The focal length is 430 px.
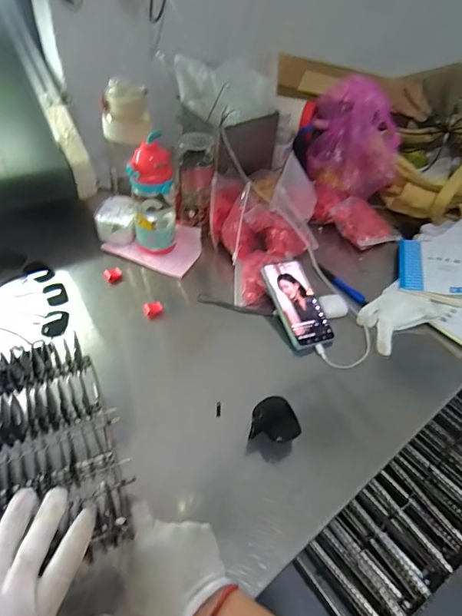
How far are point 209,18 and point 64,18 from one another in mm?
330

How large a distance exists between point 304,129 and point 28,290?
2.175 ft

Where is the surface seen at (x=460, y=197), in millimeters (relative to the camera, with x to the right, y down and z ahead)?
(478, -229, 892)

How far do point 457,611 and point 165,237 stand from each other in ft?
4.513

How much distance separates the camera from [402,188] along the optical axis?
915 millimetres

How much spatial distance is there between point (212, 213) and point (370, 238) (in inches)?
12.51

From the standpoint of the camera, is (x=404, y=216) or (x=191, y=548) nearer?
(x=191, y=548)

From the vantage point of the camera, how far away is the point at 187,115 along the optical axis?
0.816 m

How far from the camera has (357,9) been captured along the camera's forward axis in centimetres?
148.6

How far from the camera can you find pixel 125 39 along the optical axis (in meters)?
0.919

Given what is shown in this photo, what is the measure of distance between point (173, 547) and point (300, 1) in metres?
1.634

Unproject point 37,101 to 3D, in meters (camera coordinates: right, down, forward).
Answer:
(-0.380, -0.406, 0.842)

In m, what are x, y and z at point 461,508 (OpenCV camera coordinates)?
(0.535, 0.464, 0.997)

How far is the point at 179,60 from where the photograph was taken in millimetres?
804

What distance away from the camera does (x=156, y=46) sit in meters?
0.959

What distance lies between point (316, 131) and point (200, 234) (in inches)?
14.66

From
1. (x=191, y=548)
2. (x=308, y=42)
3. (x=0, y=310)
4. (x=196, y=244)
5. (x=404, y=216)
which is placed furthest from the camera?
(x=308, y=42)

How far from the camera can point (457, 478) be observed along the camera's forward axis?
1.028 meters

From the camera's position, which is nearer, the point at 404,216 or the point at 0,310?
the point at 0,310

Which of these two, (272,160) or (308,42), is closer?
(272,160)

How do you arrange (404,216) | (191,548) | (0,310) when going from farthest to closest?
(404,216)
(0,310)
(191,548)

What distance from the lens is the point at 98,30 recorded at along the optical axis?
2.883 feet

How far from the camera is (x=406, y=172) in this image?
34.71 inches
